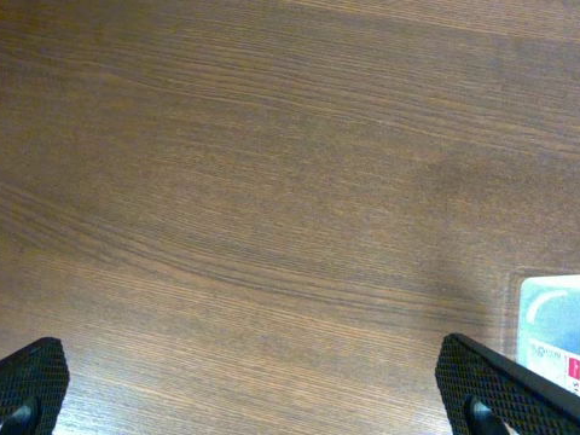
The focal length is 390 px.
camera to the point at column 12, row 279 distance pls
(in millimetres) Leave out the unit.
342

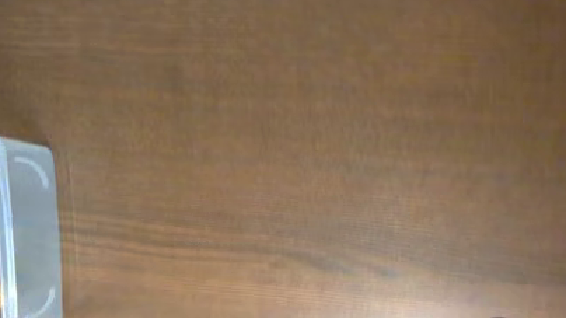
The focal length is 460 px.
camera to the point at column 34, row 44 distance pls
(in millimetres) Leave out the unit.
392

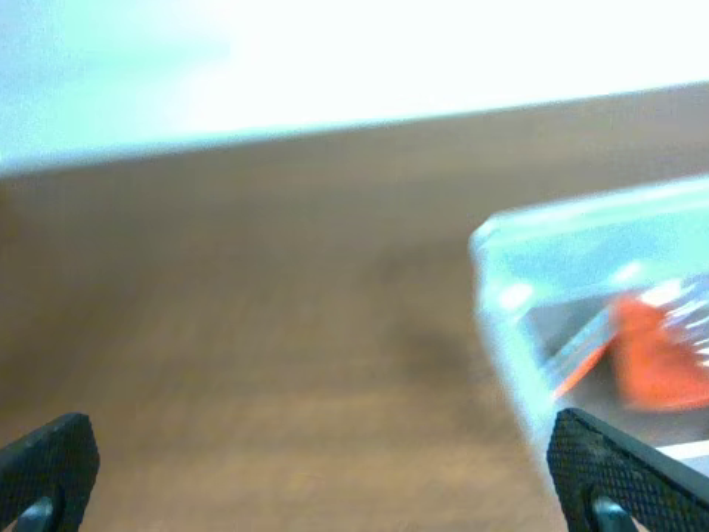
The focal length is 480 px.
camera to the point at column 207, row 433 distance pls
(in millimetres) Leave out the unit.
375

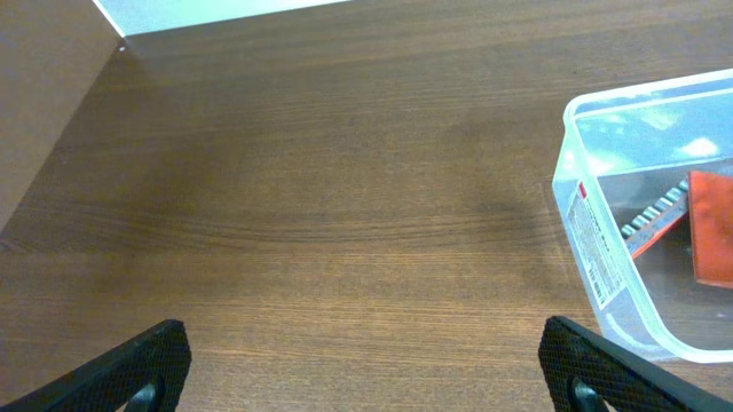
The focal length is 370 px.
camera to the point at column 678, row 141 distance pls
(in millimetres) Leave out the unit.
310

